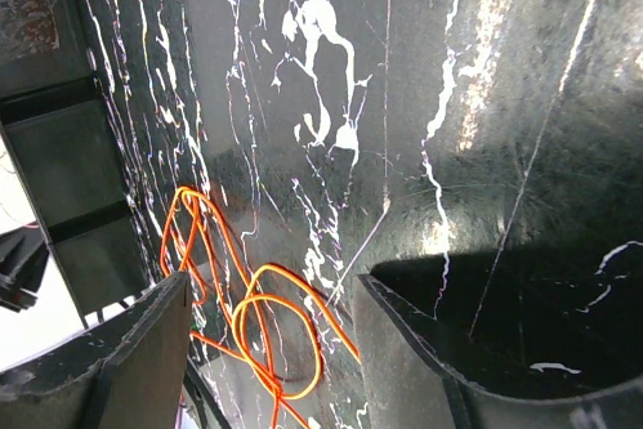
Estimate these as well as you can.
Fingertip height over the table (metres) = 0.023
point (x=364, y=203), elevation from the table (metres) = 0.000
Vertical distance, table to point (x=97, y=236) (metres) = 0.036
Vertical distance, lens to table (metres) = 0.074
